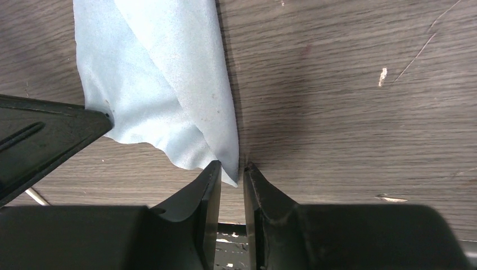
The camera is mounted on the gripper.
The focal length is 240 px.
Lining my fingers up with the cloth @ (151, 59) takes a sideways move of 4.4 centimeters left.
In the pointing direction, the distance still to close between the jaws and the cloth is 3.8 centimeters.
